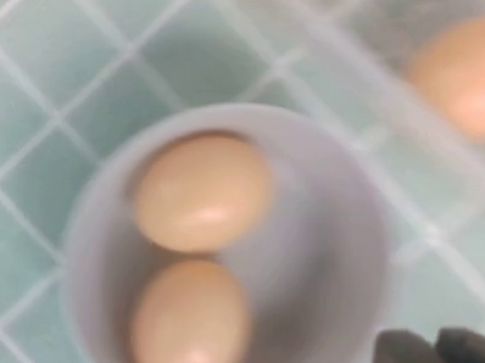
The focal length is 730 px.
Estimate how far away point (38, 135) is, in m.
0.318
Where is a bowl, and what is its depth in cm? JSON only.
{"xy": [311, 267], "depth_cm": 31.0}
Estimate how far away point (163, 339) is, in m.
0.286
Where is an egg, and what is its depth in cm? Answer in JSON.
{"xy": [478, 72], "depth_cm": 26.9}
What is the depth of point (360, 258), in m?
0.291
